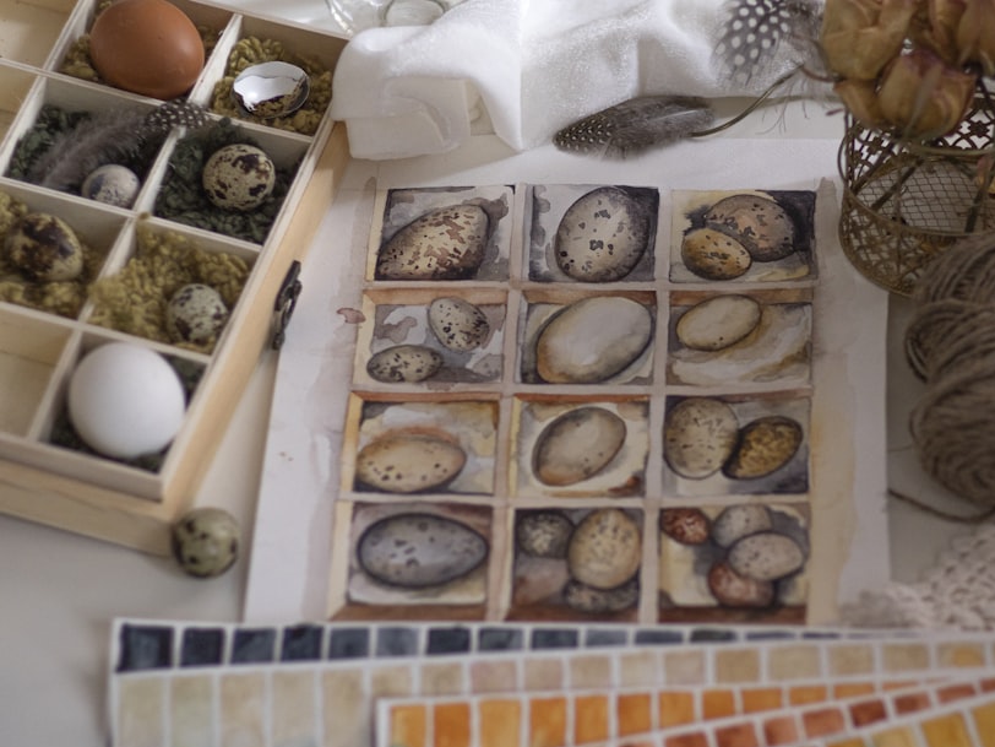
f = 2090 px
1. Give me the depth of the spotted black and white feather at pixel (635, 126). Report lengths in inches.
Looks like 38.7 inches.
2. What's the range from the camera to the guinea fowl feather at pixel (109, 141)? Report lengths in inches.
Roughly 37.1 inches from the viewpoint.
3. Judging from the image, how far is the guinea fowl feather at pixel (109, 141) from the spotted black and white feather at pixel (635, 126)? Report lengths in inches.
9.5 inches
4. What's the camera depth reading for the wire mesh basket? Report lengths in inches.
Close to 37.7 inches.
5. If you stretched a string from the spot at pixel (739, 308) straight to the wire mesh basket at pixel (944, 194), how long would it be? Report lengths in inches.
About 4.5 inches, straight-line.
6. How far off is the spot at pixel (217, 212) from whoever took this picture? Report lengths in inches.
I'd say 36.9 inches.
